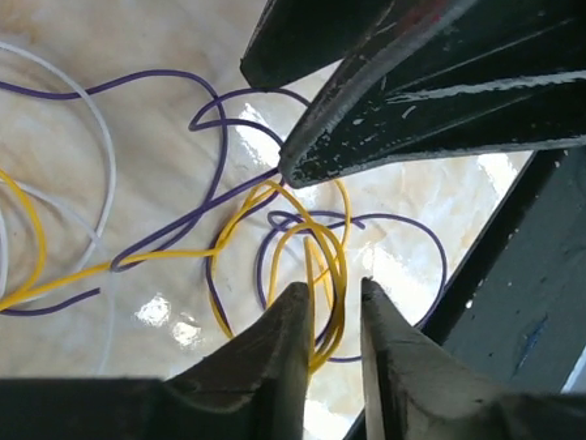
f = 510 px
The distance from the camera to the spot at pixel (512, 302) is 28 centimetres.
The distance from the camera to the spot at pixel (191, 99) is 18 centimetres.
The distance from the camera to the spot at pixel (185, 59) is 18 centimetres.
